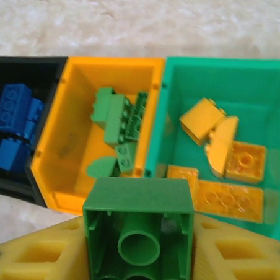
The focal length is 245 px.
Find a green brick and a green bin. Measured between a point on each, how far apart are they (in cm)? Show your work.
Green brick: pixel (138, 200), depth ≈ 7.7 cm
Green bin: pixel (225, 66), depth ≈ 23.3 cm
Offset across the image ≈ 12.0 cm
Depth offset = 23.3 - 7.7 = 15.6 cm
Total distance = √(offset across the image² + depth offset²) = √(12.0² + 15.6²) = 19.7 cm
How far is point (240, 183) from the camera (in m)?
0.259
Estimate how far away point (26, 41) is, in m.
0.447
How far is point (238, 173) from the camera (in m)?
0.232
